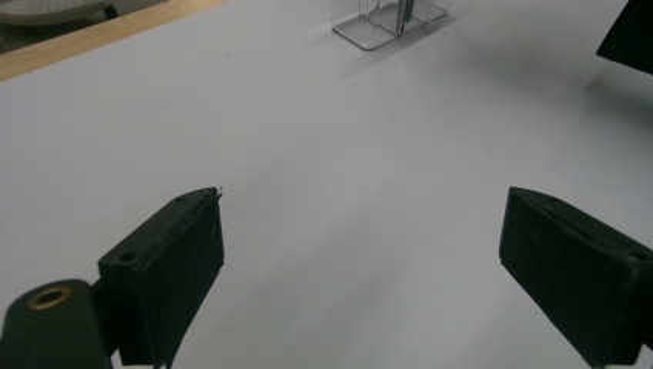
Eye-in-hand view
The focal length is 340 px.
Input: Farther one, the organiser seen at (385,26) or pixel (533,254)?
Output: Between the organiser seen at (385,26) and pixel (533,254), the more distant from the lens is the organiser seen at (385,26).
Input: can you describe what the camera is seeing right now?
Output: the view looks across a mostly bare, pale tabletop with dark gripper fingers reaching in from the left and right. a clear holder with something dark in it is cut off by the top edge, and a dark object pokes in at the upper right. in the top left corner there's a wooden edge with a bit of a light round surface past it.
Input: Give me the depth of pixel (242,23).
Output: The distance from the camera to pixel (242,23) is 14.1 inches.
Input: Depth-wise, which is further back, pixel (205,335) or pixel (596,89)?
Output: Comparing pixel (205,335) with pixel (596,89), the object at greater depth is pixel (596,89).
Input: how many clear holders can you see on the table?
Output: just one
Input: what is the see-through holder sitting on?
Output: the pale tabletop
